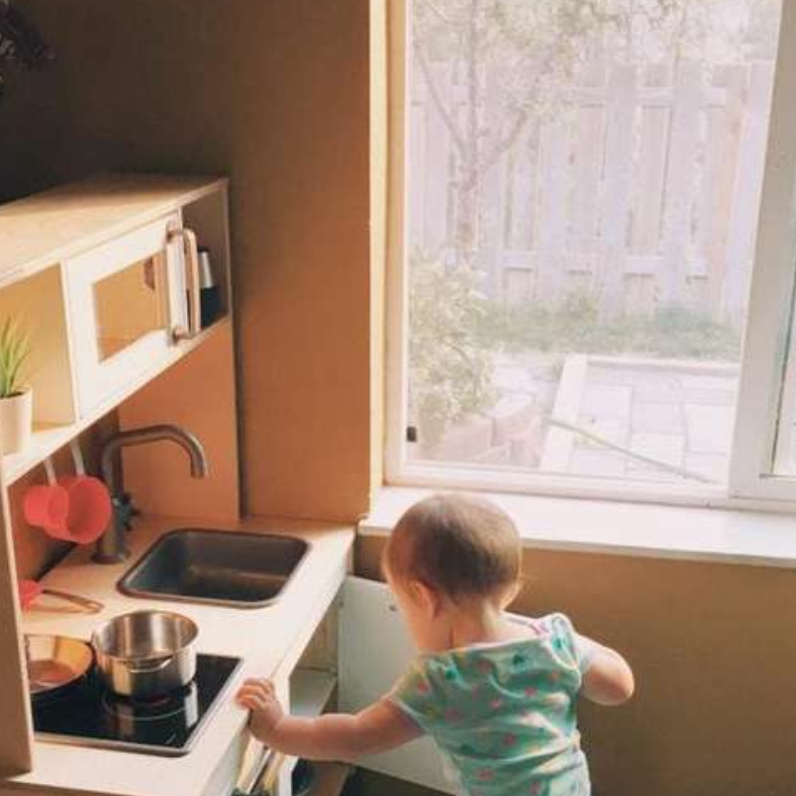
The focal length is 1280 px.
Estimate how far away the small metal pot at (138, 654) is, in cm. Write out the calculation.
Edges: (93, 652), (197, 652)
Physical size ≈ 14.5 cm
Size in the image = 197 - 93 = 104 px
Distance from the camera = focal length × physical size / size in the image = 1280 × 14.5 / 104 = 178.5 cm
